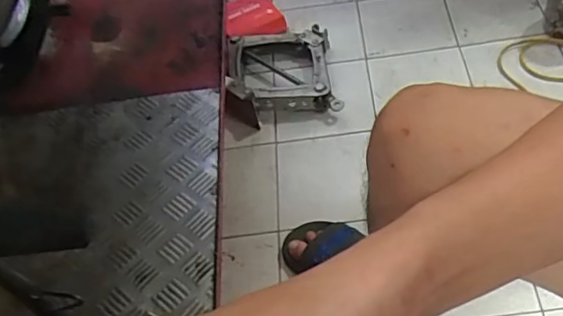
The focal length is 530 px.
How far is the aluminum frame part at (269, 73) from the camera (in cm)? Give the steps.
Edge pixels: (228, 68), (328, 68)
Real size ≈ 20.5 cm
Size in the image = 328 - 228 = 100 px
Depth = focal length * real size / size in the image = 530 * 20.5 / 100 = 108.7 cm
